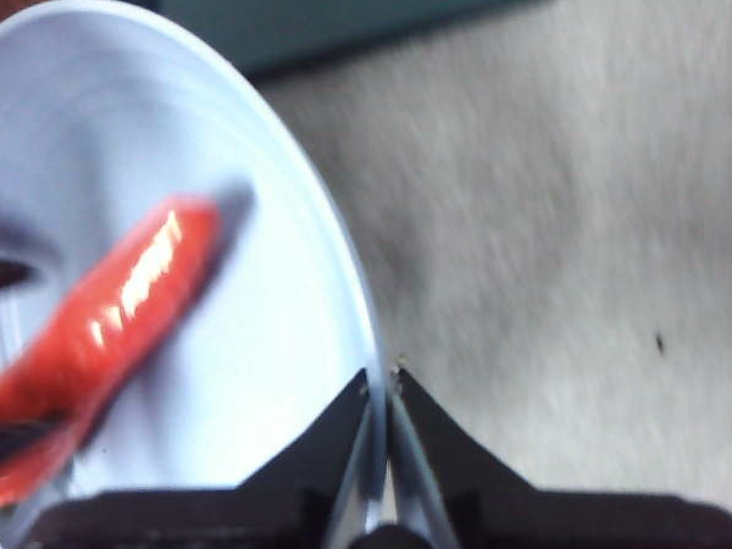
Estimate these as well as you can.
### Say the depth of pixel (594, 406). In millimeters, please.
Measured from the camera, pixel (594, 406) is 185 millimeters away.

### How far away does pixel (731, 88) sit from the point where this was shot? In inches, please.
From the viewpoint of this photo, pixel (731, 88) is 6.7 inches away.

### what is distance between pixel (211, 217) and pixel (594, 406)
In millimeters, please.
The direct distance between pixel (211, 217) and pixel (594, 406) works out to 140 millimeters.

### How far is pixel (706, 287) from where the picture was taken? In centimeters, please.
The depth of pixel (706, 287) is 17.1 centimeters.

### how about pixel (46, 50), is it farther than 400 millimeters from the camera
No

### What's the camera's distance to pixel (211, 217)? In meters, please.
Seen from the camera, pixel (211, 217) lies at a depth of 0.170 meters.

